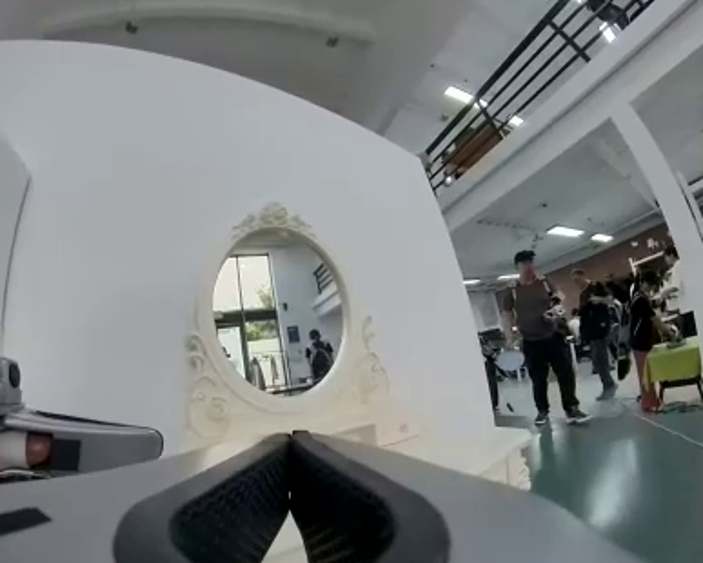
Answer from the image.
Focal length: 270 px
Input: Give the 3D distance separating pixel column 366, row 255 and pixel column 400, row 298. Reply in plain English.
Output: From pixel column 366, row 255 to pixel column 400, row 298 it is 21.4 centimeters.
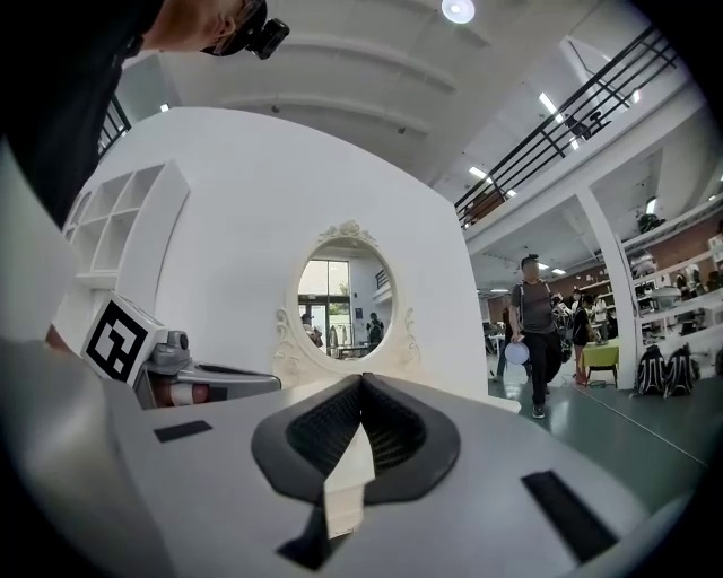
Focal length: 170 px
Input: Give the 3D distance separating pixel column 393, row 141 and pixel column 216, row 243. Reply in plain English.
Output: From pixel column 393, row 141 to pixel column 216, row 243 it is 442.8 centimeters.
